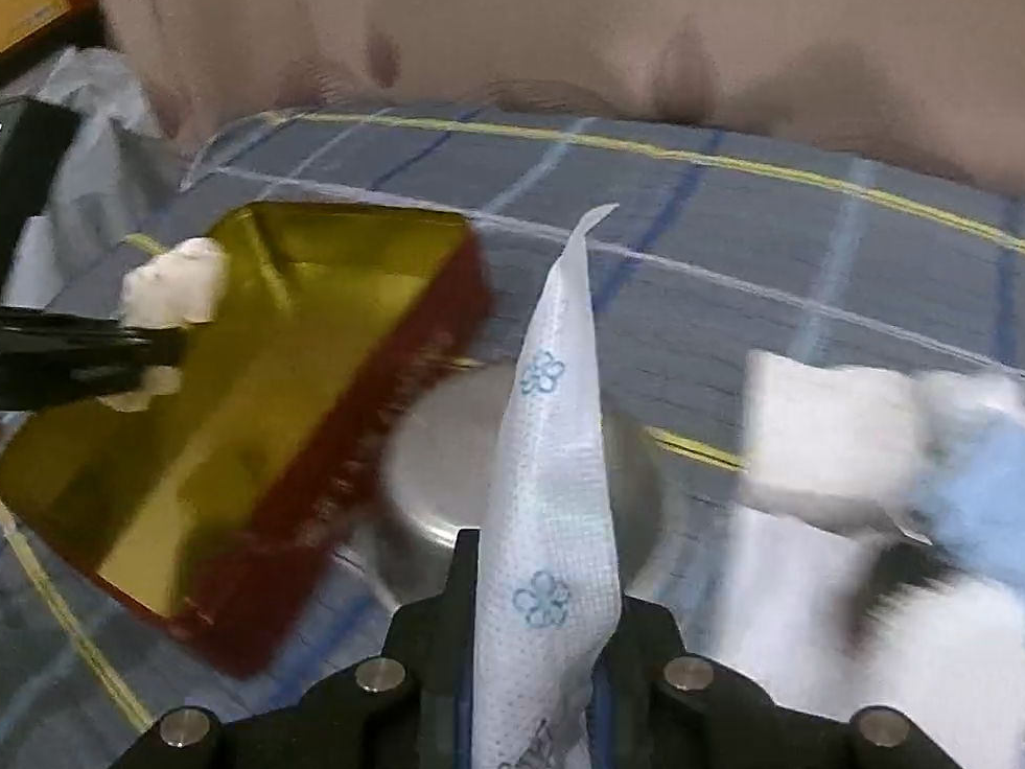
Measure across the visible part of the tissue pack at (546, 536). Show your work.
Real span ~ 2.1 cm
Edges: (480, 533), (616, 541)
Span in the image = sqrt((616 - 480)**2 + (541 - 533)**2) = 136 px
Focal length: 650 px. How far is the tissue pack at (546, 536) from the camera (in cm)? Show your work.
Depth = focal length * real span / span in the image = 650 * 2.1 / 136 = 10.0 cm
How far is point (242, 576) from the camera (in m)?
0.197
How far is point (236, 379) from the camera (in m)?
0.325
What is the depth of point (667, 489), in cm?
24.9
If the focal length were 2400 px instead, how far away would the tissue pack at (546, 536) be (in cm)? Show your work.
Depth = focal length * real span / span in the image = 2400 * 2.1 / 136 = 37.1 cm
